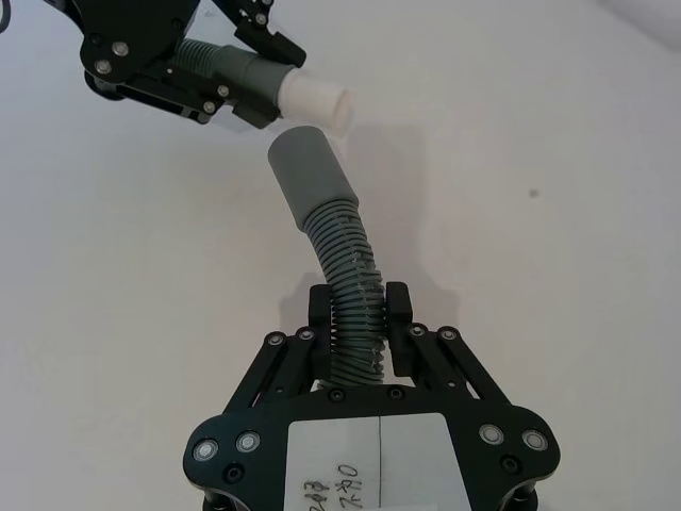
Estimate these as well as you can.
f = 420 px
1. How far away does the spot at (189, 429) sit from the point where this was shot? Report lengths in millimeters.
175 mm.
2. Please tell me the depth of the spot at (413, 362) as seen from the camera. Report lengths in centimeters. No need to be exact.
14 cm.
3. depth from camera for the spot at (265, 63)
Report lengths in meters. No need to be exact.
0.17 m.
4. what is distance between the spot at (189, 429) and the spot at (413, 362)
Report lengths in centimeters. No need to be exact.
10 cm.
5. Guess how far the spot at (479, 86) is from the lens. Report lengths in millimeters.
217 mm.
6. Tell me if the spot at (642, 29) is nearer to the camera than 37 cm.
Yes.
